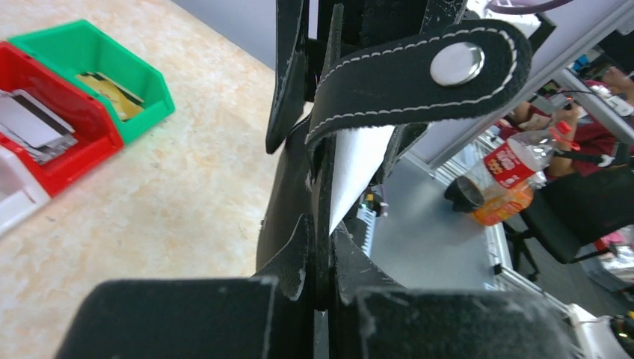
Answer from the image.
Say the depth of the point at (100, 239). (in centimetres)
about 41.0 centimetres
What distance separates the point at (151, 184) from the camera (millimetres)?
about 490 millimetres
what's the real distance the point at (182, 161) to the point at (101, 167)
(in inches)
about 4.6 inches
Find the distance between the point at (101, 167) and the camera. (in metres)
about 0.464 metres
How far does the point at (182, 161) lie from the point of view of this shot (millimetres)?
about 543 millimetres
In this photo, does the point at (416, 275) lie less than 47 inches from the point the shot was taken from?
yes
